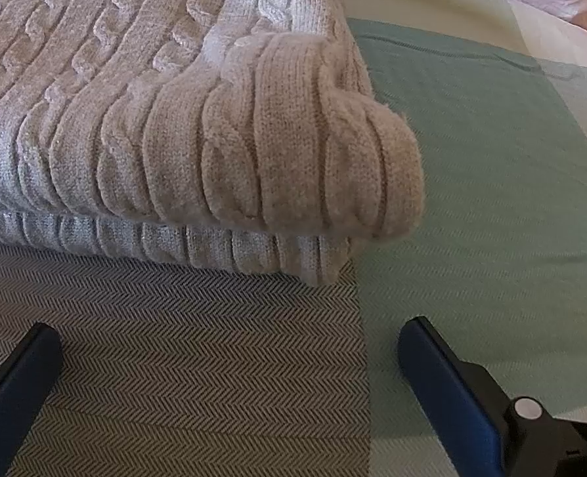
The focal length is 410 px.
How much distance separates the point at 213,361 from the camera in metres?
0.12

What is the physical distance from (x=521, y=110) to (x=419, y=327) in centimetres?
15.8

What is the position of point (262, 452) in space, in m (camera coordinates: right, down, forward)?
(-0.007, 0.062, 0.104)

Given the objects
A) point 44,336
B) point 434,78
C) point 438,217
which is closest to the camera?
point 44,336

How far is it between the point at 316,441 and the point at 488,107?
0.588ft

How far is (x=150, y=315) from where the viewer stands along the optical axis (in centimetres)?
11.8

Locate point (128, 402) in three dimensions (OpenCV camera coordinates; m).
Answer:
(-0.047, 0.050, 0.105)

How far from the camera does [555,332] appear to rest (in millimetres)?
133

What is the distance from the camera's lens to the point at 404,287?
0.13m

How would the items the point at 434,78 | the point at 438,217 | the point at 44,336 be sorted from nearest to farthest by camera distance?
the point at 44,336 → the point at 438,217 → the point at 434,78

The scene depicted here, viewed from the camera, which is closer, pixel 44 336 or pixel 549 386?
pixel 44 336

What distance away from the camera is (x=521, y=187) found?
0.17 meters

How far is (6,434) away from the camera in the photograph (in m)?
0.07

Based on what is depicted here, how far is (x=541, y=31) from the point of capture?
255 mm

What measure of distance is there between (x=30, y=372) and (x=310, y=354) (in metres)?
0.08

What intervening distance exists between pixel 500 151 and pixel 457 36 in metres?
0.10

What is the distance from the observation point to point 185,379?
0.11 m

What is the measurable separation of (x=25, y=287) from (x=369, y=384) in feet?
0.39

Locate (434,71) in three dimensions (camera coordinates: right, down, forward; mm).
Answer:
(80, -88, 197)

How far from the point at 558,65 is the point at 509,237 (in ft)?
0.63

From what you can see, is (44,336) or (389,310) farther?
(389,310)

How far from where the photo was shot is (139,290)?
0.398ft
